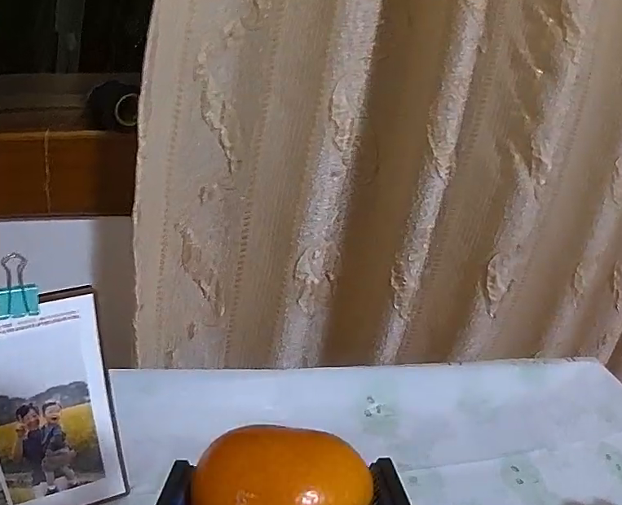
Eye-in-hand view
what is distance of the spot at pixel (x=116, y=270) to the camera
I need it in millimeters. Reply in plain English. Depth: 649 mm.
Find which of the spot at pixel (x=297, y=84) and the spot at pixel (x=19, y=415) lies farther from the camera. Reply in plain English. The spot at pixel (x=297, y=84) is deeper.
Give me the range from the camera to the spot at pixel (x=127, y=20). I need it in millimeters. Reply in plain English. 658 mm or so.
